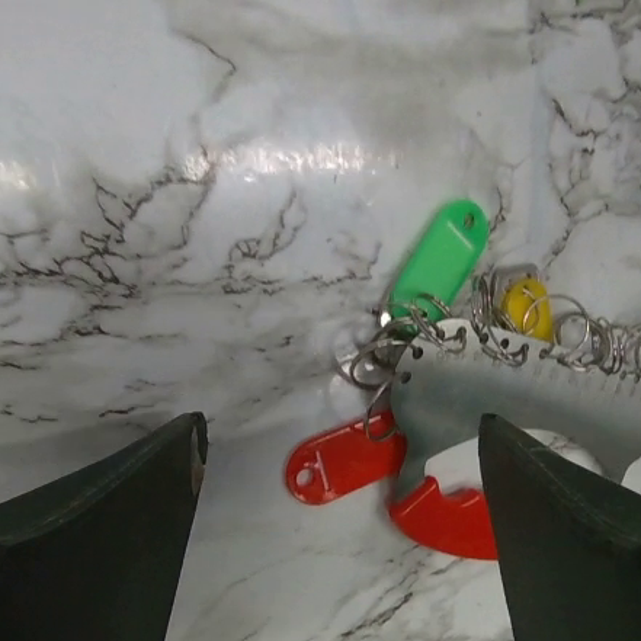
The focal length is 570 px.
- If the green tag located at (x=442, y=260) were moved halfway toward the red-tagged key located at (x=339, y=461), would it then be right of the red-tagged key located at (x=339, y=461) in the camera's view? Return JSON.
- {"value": "yes"}
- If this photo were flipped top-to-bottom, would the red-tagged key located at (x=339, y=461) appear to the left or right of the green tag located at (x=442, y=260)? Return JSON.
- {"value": "left"}
